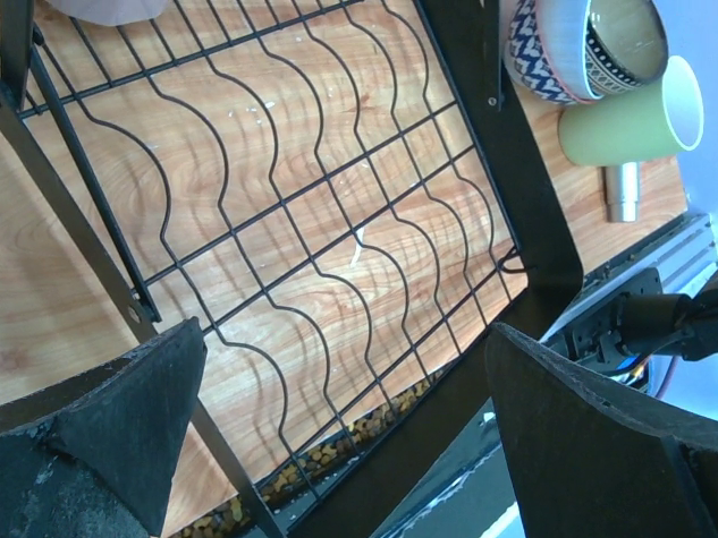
[request] Which one is more in the foreground, point (329,28) or point (94,262)?
[reply] point (94,262)
[request] In this image, is point (349,433) over 10 cm away from the camera? (yes/no)
[reply] yes
[request] Estimate, in the real 3D scene, the distance from point (604,310) to point (349,433). [centimetres]
[reply] 32.3 cm
